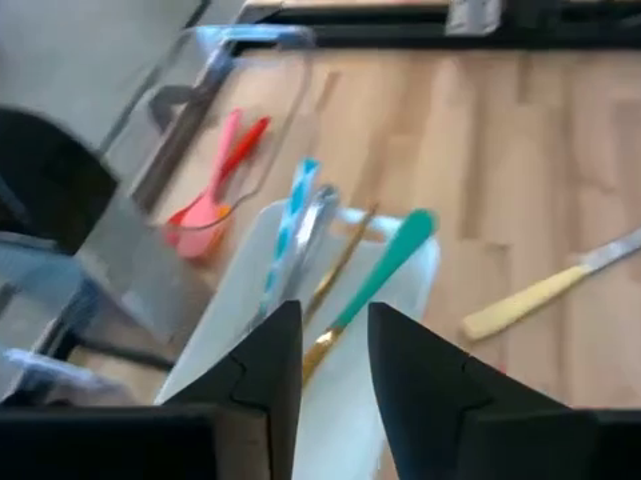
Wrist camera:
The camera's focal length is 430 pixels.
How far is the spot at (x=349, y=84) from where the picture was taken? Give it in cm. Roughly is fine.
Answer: 53 centimetres.
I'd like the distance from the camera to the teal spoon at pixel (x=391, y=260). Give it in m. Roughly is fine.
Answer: 0.30 metres.
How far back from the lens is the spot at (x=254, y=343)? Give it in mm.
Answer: 79 millimetres.
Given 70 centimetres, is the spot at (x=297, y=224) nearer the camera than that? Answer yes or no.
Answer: Yes.
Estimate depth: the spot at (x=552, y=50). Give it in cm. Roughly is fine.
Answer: 51 centimetres.
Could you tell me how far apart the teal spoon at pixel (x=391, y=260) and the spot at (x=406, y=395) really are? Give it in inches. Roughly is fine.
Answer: 9 inches.
